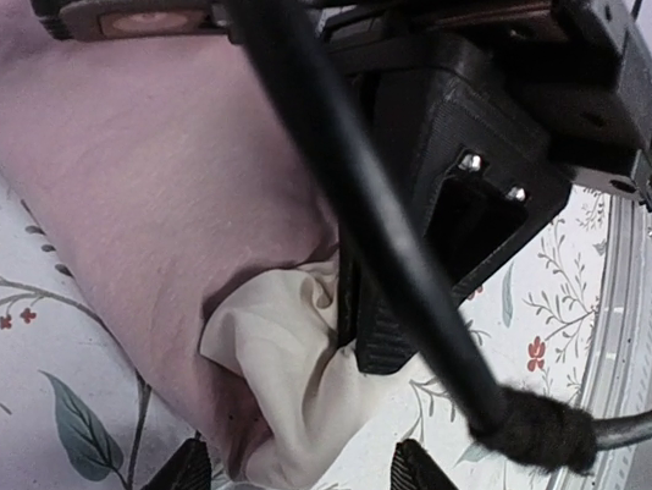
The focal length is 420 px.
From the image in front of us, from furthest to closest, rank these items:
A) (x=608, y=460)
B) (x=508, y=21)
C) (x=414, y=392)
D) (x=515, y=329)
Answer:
(x=608, y=460) > (x=515, y=329) > (x=414, y=392) > (x=508, y=21)

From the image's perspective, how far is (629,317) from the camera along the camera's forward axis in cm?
26.3

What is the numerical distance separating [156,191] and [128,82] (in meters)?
0.034

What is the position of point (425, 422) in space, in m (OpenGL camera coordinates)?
(0.038, -0.066, -0.144)

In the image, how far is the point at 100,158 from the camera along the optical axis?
0.320 ft

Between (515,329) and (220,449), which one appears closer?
(220,449)

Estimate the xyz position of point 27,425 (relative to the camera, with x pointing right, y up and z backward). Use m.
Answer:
(-0.076, -0.046, -0.080)

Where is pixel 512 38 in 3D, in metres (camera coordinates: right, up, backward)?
(0.041, 0.045, -0.078)

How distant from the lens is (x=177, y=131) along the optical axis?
110 mm

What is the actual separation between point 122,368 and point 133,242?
3.3 cm

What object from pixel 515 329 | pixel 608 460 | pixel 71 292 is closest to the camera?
pixel 71 292

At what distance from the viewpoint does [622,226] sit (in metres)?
0.284

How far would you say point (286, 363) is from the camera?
101 mm

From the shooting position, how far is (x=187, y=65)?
0.113 metres

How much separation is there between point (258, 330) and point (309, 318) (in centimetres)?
1.7

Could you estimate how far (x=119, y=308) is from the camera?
9.7cm

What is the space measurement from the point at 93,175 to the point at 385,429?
122 millimetres

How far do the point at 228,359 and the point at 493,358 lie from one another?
0.121m

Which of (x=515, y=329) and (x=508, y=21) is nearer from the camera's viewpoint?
(x=508, y=21)

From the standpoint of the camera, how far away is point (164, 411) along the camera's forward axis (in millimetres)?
100

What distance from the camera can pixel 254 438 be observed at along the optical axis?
103 mm

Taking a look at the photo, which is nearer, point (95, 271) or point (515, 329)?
point (95, 271)

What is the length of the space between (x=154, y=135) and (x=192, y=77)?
0.023 metres
